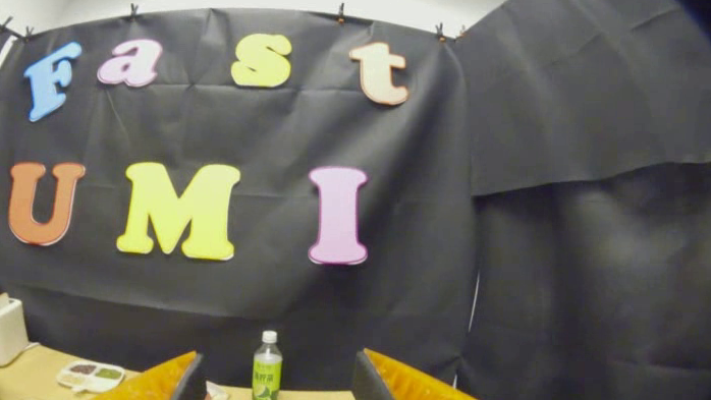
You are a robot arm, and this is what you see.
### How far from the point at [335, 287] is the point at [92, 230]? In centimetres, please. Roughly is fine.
77

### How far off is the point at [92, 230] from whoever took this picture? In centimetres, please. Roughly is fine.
74

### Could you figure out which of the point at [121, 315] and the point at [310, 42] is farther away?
point at [310, 42]

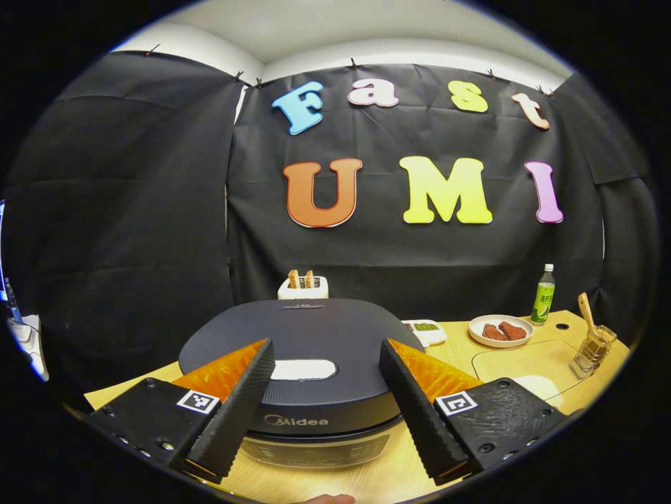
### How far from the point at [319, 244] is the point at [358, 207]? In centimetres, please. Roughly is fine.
22

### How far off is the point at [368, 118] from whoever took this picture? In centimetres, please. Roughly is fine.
80

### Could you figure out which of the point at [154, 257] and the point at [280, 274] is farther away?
point at [280, 274]

